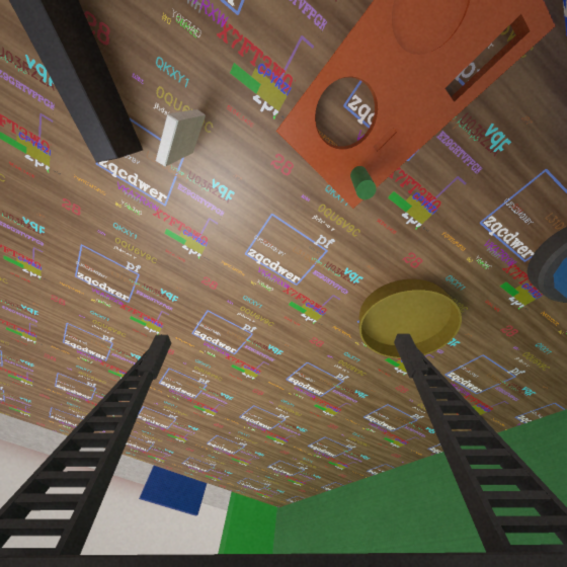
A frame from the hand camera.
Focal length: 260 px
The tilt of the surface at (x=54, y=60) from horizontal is 0°.
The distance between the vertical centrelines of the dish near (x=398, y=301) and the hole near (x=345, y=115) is 23 centimeters.
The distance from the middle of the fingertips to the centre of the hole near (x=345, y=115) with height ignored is 9 centimeters.
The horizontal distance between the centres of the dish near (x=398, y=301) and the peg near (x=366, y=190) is 19 centimeters.
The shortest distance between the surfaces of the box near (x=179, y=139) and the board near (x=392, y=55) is 6 centimeters.
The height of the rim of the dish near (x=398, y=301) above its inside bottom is 2 centimeters.
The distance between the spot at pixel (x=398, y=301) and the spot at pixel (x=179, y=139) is 27 centimeters.
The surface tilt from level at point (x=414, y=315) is 0°.
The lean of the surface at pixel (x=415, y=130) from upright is 90°.
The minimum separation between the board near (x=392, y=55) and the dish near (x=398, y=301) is 10 centimeters.
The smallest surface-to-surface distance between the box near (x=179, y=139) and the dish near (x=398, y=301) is 24 centimeters.
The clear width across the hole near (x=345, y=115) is 5 centimeters.
